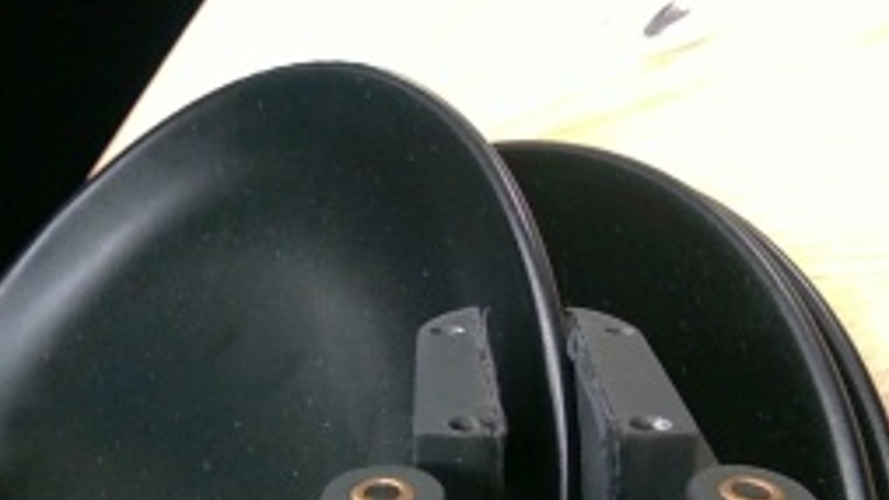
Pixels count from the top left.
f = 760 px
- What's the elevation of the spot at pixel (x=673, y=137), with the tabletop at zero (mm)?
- roughly 0mm
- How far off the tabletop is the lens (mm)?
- roughly 131mm
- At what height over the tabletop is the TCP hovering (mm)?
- roughly 52mm
